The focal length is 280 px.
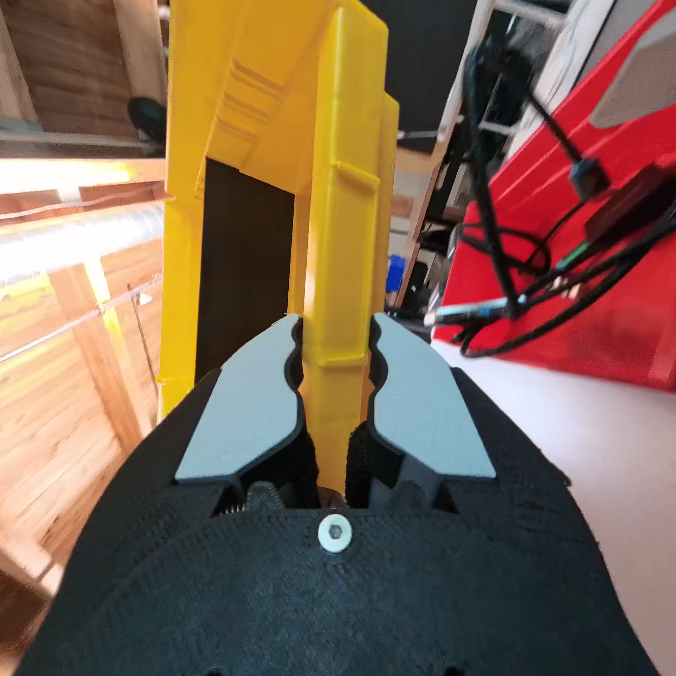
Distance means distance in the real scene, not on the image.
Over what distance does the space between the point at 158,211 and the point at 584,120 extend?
2.668m

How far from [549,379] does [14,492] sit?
3842 mm

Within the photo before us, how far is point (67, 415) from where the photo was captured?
8.860 feet

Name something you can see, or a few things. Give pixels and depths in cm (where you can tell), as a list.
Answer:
- cables [519, 278]
- yellow bin [340, 219]: 11.2 cm
- red bin [548, 205]: 35.2 cm

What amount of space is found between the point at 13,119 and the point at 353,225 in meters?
2.819

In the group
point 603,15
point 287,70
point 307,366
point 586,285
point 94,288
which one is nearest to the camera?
point 307,366

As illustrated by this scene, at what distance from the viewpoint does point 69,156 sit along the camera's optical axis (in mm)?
1333

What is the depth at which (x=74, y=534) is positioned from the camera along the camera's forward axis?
3119 millimetres

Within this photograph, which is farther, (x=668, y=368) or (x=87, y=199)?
(x=87, y=199)

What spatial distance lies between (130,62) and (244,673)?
153.02 inches

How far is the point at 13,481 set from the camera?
235.7cm

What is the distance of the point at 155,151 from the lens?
83.24 inches

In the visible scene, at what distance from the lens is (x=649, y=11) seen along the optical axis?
0.160 m

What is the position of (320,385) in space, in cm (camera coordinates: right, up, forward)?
(-0.7, -1.9, 11.2)

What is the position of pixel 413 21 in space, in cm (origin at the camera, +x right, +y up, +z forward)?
(12.2, 51.2, 45.8)

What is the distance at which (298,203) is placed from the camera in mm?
247

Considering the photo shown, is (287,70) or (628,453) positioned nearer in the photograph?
(287,70)

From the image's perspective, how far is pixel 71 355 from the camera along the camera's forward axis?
2592 millimetres
